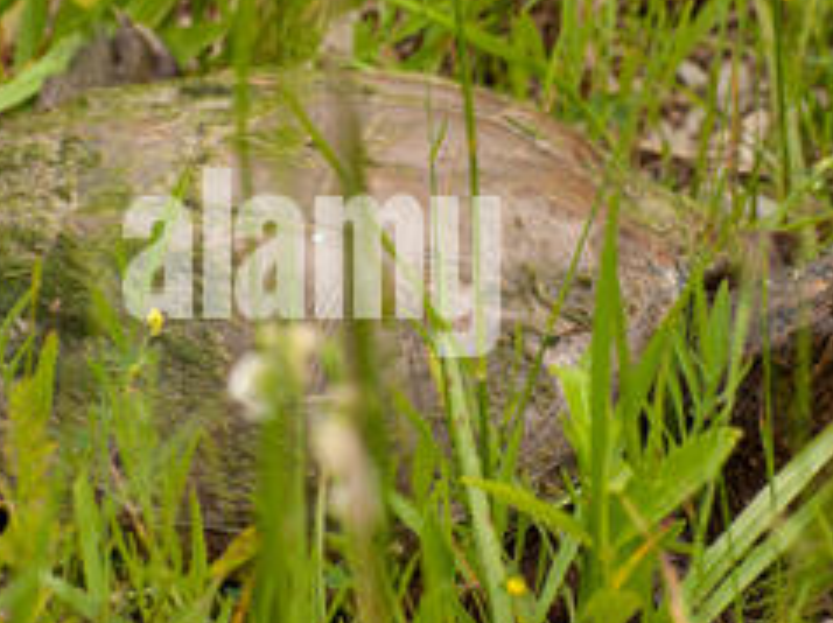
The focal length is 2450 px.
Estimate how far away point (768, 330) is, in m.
0.984
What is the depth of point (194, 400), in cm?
102.8
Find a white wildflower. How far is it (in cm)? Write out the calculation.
Location: (274, 369)
Edges: (239, 404), (309, 327)
Span in pixels = √((309 - 239)² + (404 - 327)²) = 104 px
True span ≈ 3.0 cm
Depth = focal length · true span / span in pixels = 2450 · 3.0 / 104 = 70.7 cm
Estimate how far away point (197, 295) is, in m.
1.035
